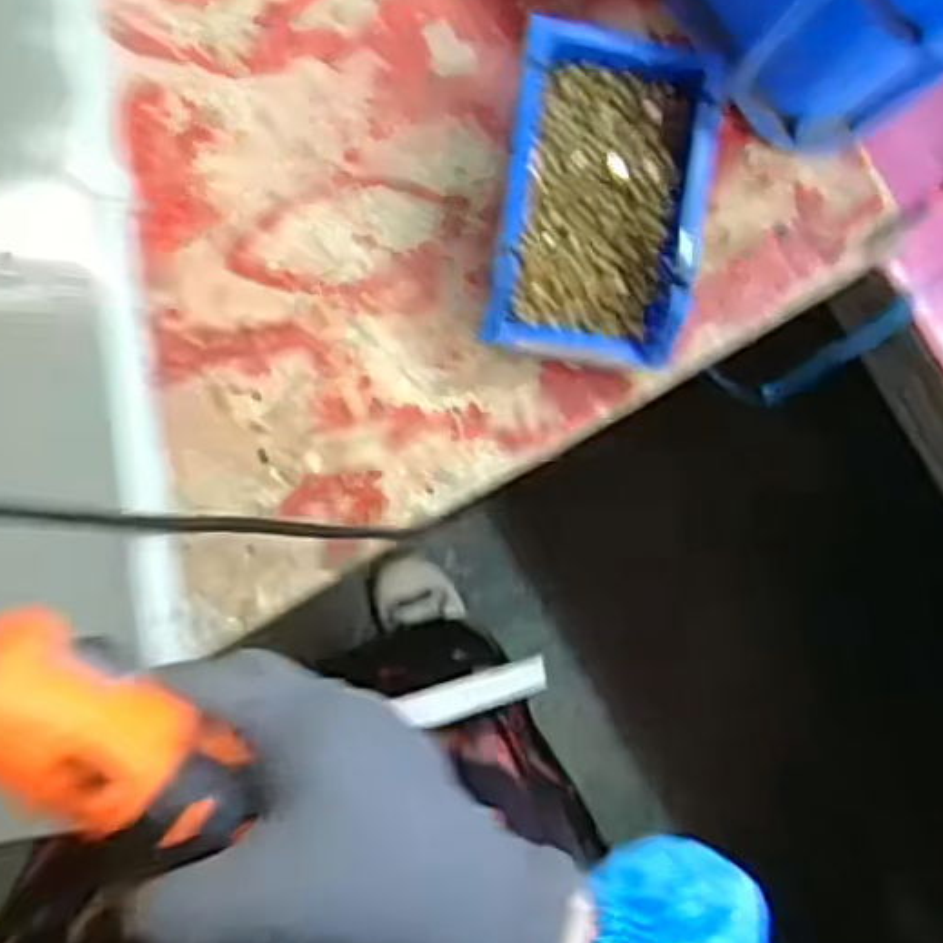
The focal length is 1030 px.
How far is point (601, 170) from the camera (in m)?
0.501
